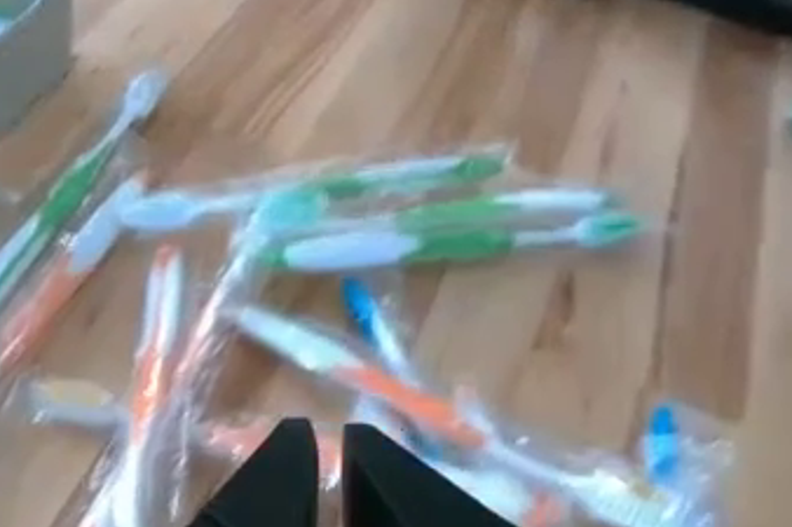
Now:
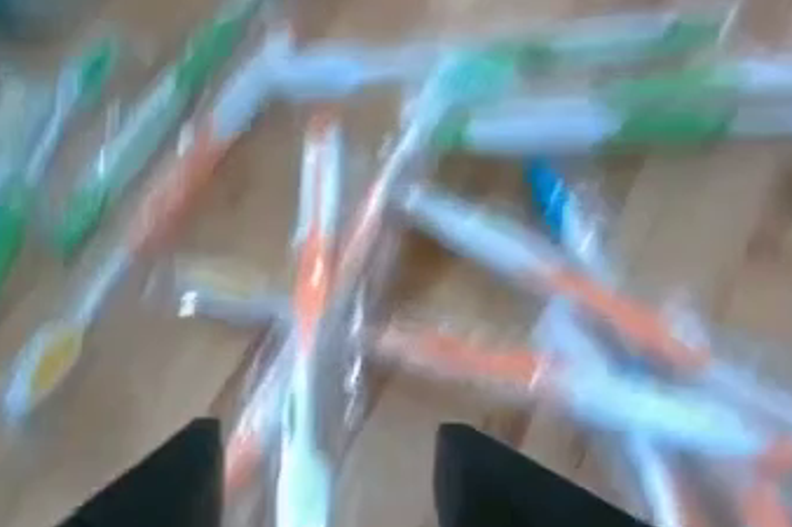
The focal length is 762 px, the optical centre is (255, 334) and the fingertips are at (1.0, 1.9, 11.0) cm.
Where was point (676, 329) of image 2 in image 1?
[466, 413]
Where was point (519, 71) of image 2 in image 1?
[332, 202]
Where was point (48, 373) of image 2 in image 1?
out of view
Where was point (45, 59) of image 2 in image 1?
out of view
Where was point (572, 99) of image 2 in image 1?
[378, 224]
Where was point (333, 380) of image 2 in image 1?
[162, 473]
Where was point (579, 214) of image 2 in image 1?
[386, 321]
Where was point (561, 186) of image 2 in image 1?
[370, 298]
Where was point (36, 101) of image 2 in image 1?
out of view
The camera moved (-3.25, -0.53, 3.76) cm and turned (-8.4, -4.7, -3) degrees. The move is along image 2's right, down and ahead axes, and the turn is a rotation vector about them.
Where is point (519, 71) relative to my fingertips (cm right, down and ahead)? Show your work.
Match in image 1: (332, 202)
Lens distortion: small
Without the rotation = (332, 202) rotated by (8.4, 4.7, 3) degrees = (410, 87)
Shift in x = 410 - 519 = -109 px
Pixels from centre = 410 - 255 = 155 px
Depth = (focal length × move right - pixels from centre × move ahead) / shift = (762 × (-3.25) - 155 × 3.76) / (-109) = (-2476.5 - 582.8) / (-109) = -3059.3 / (-109) = 28.1 cm
Right of the camera = (x - centre x) × depth / focal length = (519 - 255) × 28.1 / 762 = 9.7 cm
Down from the camera = (y - centre y) × depth / focal length = (71 - 334) × 28.1 / 762 = -9.7 cm
Offset = (right, down, depth) - fingertips = (9.7, -9.7, 28.1) - (1.0, 1.9, 11.0) = (8.7, -11.6, 17.1) cm
Between the fingers? no
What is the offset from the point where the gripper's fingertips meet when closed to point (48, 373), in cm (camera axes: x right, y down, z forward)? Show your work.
Match in image 1: out of view, so can't triangulate
Depth by eye ≈ 22.3 cm
Right of the camera = (x - centre x) × depth / focal length = (48 - 255) × 22.3 / 762 = -6.1 cm
Down from the camera = (y - centre y) × depth / focal length = (373 - 334) × 22.3 / 762 = 1.1 cm
Offset = (right, down, depth) - fingertips = (-6.1, 1.1, 22.3) - (1.0, 1.9, 11.0) = (-7.1, -0.8, 11.3) cm
Between the fingers? no
